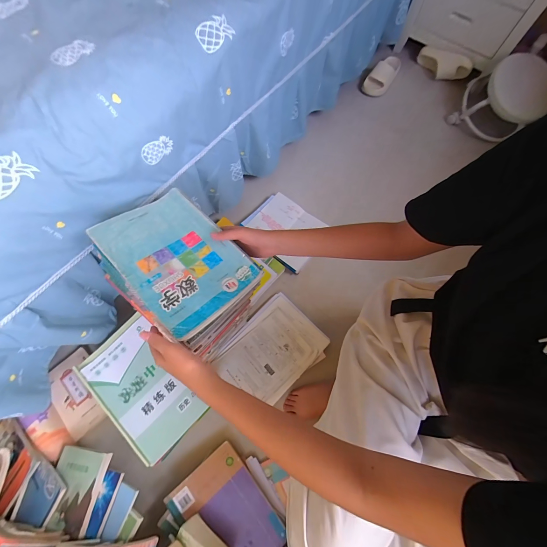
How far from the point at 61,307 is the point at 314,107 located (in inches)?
40.36

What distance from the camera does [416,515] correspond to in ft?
0.73

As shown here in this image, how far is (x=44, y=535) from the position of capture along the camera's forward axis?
52.4 centimetres

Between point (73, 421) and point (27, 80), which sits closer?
point (27, 80)

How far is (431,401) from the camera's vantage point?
0.43 m

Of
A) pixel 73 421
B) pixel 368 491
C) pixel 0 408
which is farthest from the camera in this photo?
pixel 73 421

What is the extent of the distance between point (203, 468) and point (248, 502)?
0.14 meters

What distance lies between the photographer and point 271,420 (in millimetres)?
318

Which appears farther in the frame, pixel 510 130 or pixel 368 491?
pixel 510 130

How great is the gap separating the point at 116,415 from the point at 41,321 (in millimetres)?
270

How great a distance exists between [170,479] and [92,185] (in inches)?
29.26

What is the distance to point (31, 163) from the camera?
15.44 inches

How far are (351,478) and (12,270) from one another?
0.57 meters

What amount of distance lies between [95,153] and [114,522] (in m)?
0.75

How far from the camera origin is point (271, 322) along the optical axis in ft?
2.61

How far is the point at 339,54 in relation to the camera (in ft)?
2.85

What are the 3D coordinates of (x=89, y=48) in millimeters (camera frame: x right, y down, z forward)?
(-310, -378, 436)

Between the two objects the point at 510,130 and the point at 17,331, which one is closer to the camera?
the point at 17,331

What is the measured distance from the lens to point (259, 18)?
53.4 cm

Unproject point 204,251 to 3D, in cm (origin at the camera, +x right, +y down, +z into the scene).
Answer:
(-12.9, -4.1, 48.8)

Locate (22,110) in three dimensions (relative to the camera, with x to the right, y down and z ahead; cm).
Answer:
(-38.4, -24.9, 39.6)

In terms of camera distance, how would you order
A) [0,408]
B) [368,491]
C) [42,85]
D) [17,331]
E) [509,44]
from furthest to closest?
1. [509,44]
2. [0,408]
3. [17,331]
4. [42,85]
5. [368,491]

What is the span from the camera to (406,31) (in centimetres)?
105.8
